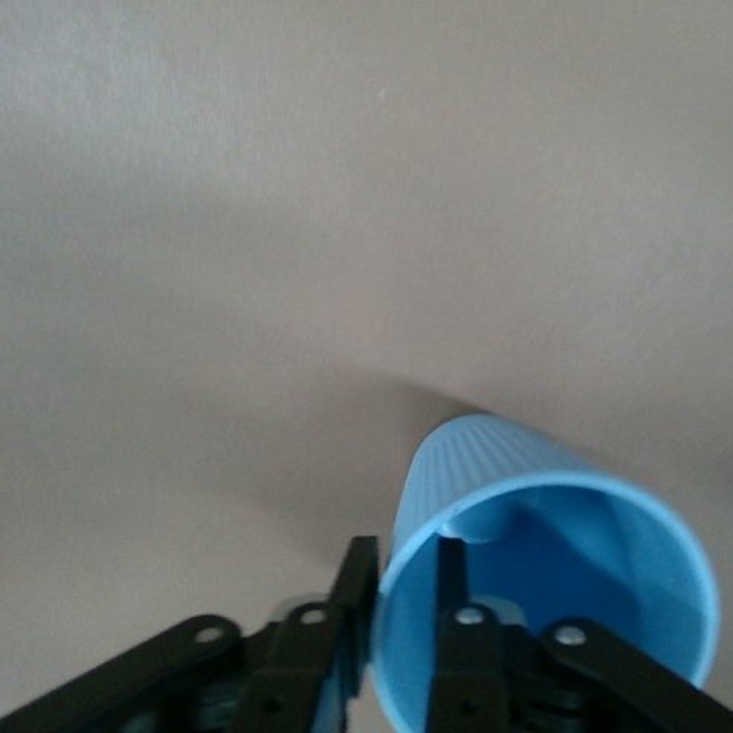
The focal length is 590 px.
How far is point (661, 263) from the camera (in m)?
0.225
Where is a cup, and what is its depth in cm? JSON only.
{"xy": [565, 541], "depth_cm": 21.7}
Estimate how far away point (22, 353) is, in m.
0.222
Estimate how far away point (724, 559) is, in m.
0.249
